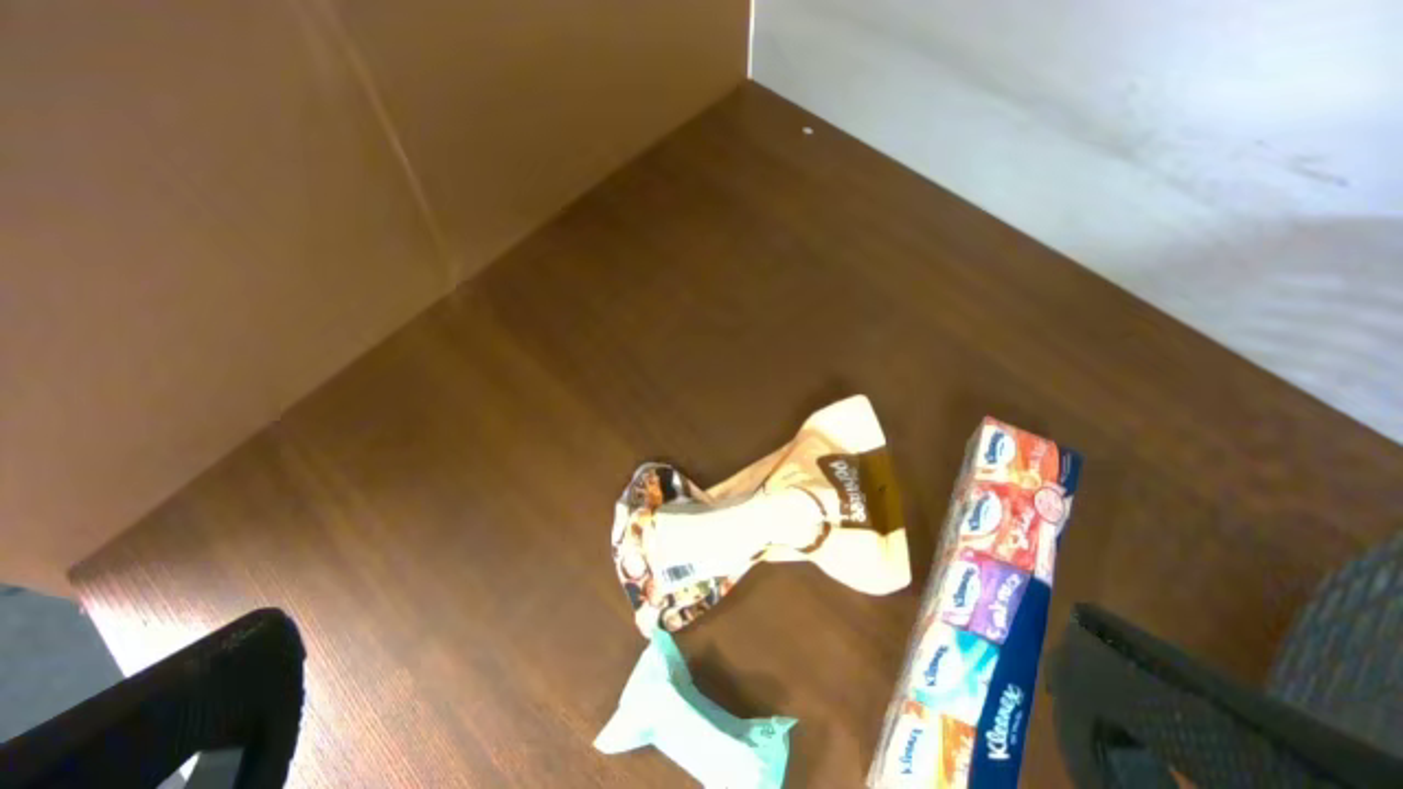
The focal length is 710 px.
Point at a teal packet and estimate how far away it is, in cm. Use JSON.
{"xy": [728, 748], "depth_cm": 43.1}
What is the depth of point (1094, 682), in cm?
8.5
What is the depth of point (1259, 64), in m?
0.475
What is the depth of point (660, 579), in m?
0.510
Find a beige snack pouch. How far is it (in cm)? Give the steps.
Location: (805, 507)
Opposite edges: (613, 540), (898, 490)
Apparent size = √((898 − 613)² + (540 − 490)²) = 289 px
Physical size ≈ 21.7 cm
Depth = focal length × physical size ÷ apparent size = 710 × 21.7 ÷ 289 = 53.3 cm
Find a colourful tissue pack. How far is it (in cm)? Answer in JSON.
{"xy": [961, 702], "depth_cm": 43.2}
